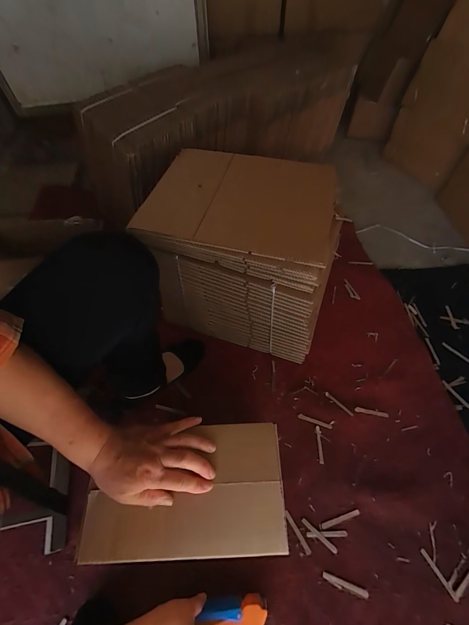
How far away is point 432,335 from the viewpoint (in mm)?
739

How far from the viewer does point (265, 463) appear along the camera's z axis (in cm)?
37.6

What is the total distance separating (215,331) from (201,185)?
1.154 ft

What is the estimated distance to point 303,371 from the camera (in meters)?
0.686

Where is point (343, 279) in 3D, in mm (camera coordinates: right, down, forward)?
(313, -96, 812)

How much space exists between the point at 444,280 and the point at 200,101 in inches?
32.45

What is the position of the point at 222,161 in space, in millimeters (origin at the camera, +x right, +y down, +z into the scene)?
(-28, -351, 654)

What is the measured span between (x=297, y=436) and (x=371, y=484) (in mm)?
162

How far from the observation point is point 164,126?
2.348 ft

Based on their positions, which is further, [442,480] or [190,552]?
[442,480]

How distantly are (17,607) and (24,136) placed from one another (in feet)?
4.716

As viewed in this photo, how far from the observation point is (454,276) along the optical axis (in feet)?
2.671

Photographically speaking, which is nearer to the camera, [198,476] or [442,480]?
[198,476]

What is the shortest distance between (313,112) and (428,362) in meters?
0.763

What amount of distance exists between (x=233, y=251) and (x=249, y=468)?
1.170ft

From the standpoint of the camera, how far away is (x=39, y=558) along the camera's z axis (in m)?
0.522

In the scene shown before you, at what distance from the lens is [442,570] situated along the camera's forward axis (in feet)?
1.626

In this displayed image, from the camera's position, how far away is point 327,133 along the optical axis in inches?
35.08

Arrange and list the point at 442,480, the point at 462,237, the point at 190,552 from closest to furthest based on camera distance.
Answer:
the point at 190,552 < the point at 442,480 < the point at 462,237

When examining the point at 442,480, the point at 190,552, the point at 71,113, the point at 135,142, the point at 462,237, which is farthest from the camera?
the point at 71,113

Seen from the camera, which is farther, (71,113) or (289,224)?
(71,113)

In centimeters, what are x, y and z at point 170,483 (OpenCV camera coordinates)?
(-7.6, 20.6, 33.9)

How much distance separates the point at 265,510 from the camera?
1.146 feet
